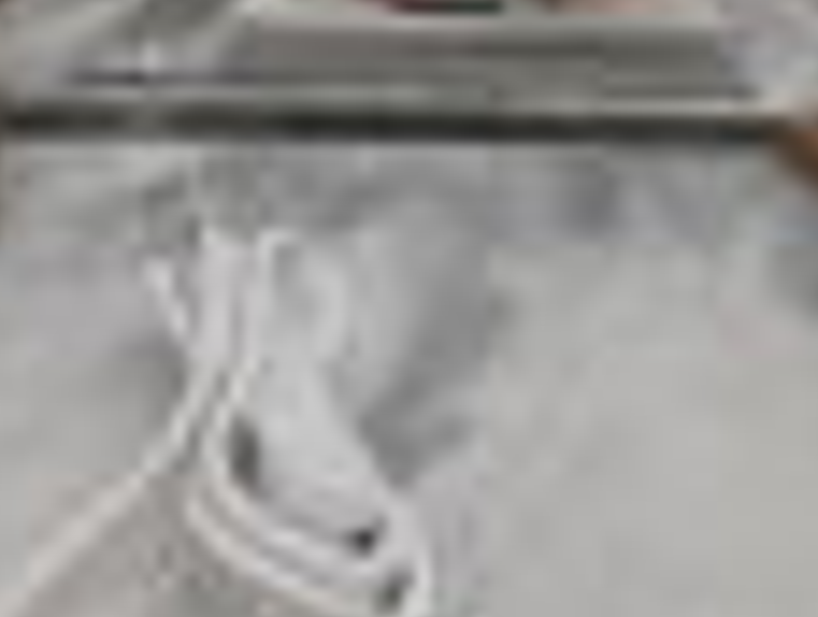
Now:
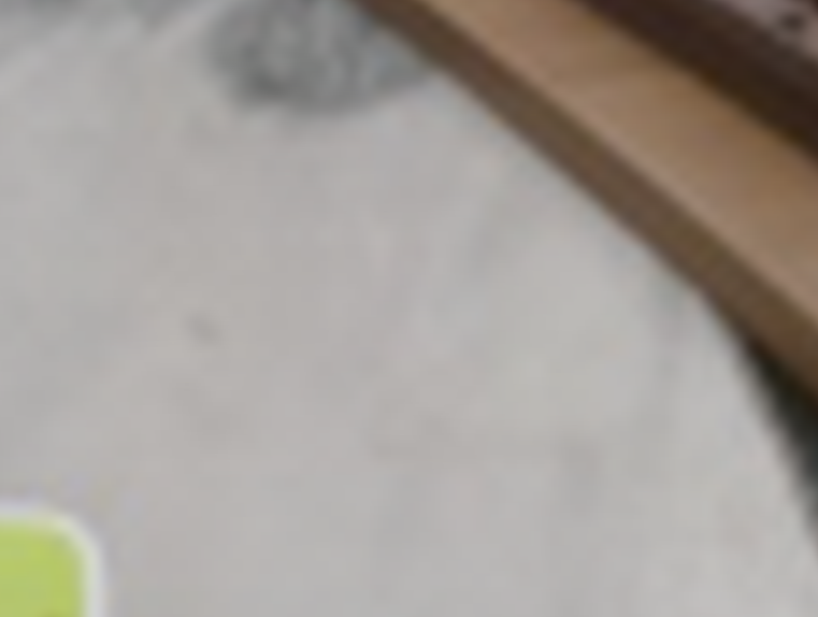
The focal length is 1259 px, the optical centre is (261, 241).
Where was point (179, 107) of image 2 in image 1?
[782, 344]
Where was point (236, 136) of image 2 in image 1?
out of view
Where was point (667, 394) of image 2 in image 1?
out of view
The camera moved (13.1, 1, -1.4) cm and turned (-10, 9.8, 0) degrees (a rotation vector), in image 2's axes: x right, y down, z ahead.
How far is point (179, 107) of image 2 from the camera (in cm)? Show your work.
Same point in image 1: (782, 344)
Lens distortion: too large to triangulate
Depth: about 42.8 cm
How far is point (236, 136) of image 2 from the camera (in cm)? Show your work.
Same point in image 1: out of view, so can't triangulate
Depth: about 41.3 cm
